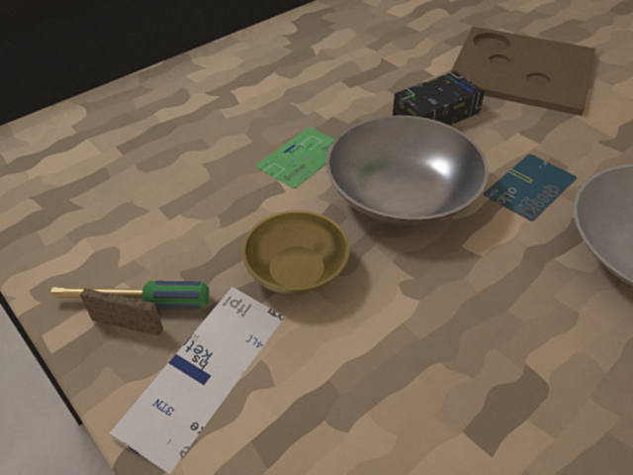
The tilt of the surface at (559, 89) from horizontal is 0 deg.
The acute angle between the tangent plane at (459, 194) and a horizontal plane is 39 deg.
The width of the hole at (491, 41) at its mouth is 47 millimeters.
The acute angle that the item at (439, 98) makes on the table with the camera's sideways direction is 32 deg.
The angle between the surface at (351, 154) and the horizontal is 48 deg.
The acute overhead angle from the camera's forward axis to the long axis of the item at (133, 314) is 74 deg.
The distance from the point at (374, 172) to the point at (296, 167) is 79 millimeters.
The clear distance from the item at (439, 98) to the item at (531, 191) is 81 millimeters.
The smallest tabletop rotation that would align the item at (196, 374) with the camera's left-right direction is 61 deg.
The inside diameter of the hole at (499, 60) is 26 millimeters.
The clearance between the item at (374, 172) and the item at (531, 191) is 23 millimeters.
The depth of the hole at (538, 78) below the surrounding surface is 4 millimeters.
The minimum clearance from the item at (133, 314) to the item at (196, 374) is 26 millimeters.
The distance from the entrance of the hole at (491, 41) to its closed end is 8 millimeters.
